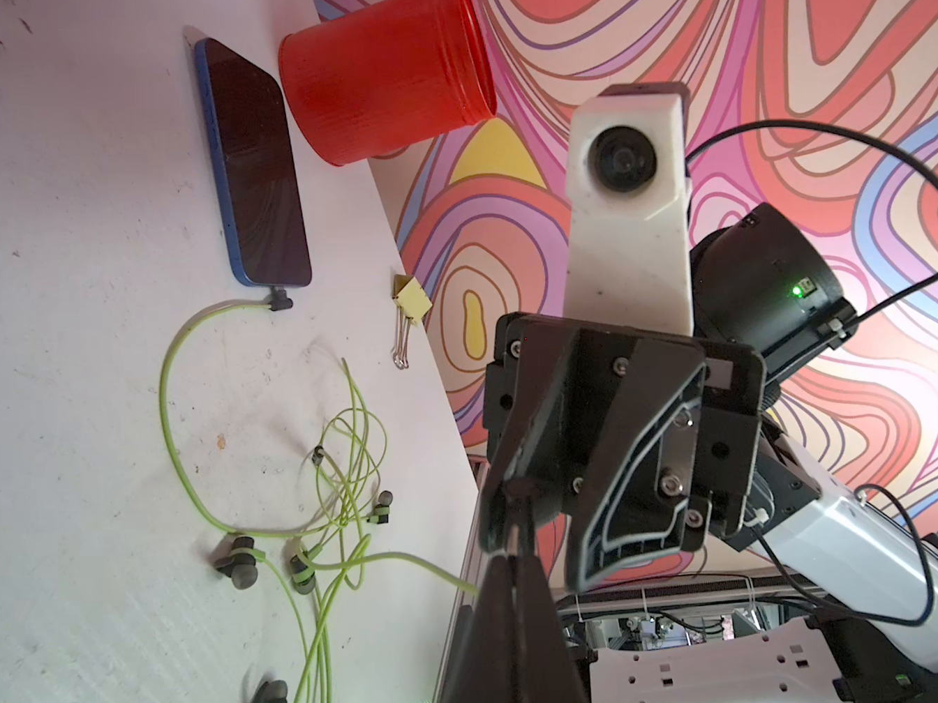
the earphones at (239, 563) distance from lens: 24.2 cm
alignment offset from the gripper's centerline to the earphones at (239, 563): 13.9 cm left and 12.6 cm down
